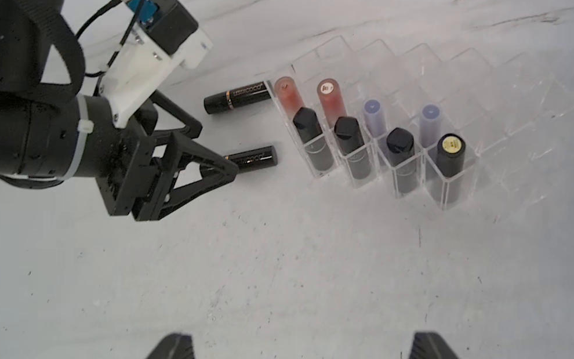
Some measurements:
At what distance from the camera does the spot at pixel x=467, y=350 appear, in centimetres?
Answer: 29.7
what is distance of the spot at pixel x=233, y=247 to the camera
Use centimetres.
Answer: 38.4
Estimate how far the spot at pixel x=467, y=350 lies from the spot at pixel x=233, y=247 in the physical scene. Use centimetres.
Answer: 21.1
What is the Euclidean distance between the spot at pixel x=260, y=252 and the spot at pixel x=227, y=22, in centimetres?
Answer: 30.3
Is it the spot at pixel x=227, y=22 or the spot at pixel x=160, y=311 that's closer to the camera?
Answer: spot at pixel x=160, y=311
